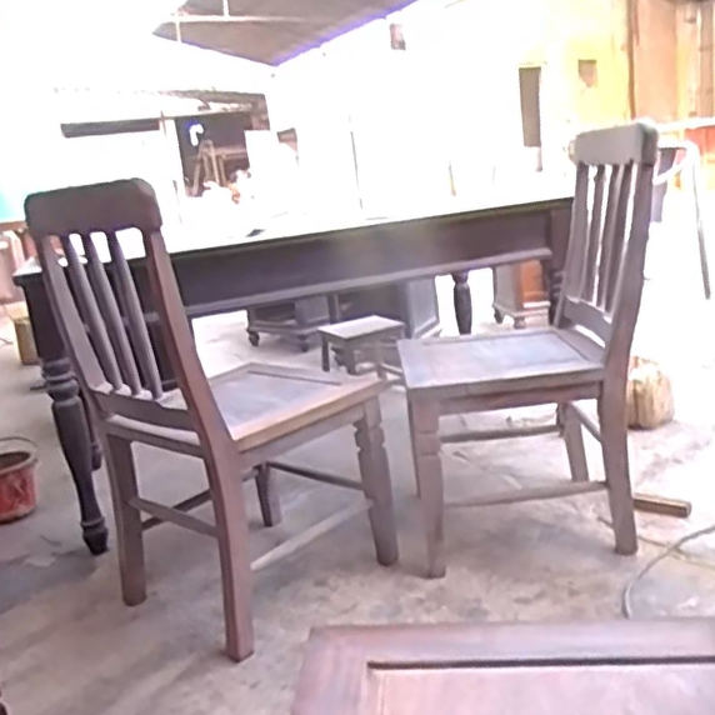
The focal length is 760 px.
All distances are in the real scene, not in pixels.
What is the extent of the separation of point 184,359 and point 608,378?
2.876ft

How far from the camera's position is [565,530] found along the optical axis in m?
1.89

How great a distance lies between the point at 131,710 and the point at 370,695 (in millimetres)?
910

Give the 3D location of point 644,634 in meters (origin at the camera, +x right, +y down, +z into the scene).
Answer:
(0.280, 0.270, 0.741)

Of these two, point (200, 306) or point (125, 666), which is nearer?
point (125, 666)

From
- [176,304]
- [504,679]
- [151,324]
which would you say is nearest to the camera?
[504,679]

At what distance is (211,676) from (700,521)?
3.885 feet

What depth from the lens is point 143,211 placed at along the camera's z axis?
1.24 metres

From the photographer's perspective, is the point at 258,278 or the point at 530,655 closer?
the point at 530,655

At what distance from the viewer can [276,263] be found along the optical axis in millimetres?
1872

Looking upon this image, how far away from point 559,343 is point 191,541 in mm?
1066

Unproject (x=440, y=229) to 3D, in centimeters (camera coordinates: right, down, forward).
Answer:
(23.0, -35.5, 210.4)

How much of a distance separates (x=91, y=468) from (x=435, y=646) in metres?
1.61

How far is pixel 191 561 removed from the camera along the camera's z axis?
6.406 feet

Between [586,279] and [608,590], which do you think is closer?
[608,590]

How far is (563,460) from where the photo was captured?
2208 mm

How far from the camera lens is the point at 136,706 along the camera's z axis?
141.9 centimetres

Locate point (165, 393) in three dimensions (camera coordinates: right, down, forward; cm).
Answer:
(-36.8, 6.8, 145.9)

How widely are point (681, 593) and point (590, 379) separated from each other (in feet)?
1.58

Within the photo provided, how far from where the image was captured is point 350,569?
5.883 ft

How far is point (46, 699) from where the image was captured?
4.832 feet

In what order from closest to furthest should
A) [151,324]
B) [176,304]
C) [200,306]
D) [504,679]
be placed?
[504,679] → [176,304] → [151,324] → [200,306]

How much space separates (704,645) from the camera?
71.9cm
